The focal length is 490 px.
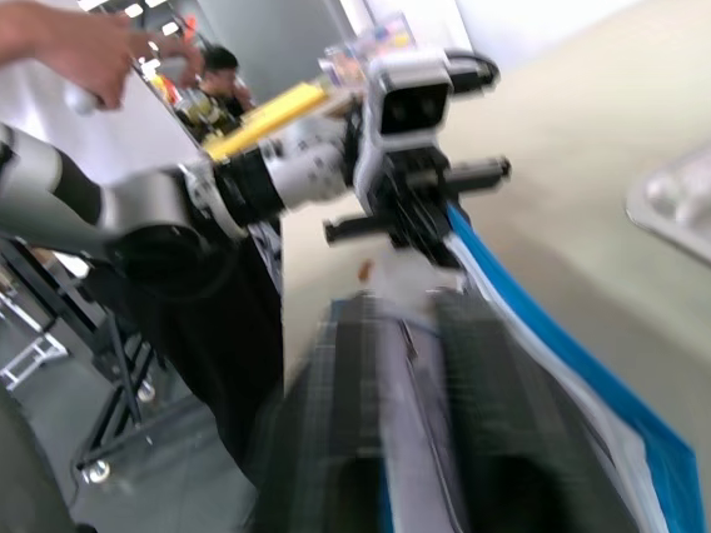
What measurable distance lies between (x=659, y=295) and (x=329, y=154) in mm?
232

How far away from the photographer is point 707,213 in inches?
10.80

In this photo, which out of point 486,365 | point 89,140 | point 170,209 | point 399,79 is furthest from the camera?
point 89,140

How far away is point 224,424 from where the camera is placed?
2.932 ft

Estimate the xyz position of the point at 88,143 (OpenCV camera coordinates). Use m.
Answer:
(-0.406, -0.187, 0.746)

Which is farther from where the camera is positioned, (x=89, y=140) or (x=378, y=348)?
(x=89, y=140)

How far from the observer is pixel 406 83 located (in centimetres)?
26.5

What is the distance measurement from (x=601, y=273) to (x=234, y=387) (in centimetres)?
71.5

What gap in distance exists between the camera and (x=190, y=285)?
0.416m

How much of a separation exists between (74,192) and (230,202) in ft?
0.355

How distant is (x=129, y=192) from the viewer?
365mm

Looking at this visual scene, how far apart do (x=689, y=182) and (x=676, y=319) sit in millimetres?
99

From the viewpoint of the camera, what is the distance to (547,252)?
0.329 meters

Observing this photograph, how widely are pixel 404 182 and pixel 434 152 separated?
30 mm

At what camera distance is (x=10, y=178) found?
290 millimetres

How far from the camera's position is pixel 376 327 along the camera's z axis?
0.078 meters

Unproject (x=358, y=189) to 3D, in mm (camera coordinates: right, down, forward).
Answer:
(2, -51, 328)

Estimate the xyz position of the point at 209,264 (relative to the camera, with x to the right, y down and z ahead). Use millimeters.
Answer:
(-121, -2, 409)

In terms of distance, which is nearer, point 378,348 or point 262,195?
point 378,348

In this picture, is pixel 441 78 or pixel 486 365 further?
pixel 441 78

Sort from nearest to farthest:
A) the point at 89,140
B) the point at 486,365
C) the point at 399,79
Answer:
the point at 486,365, the point at 399,79, the point at 89,140

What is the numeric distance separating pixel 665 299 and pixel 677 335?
28 millimetres

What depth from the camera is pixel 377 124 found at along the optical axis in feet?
0.931
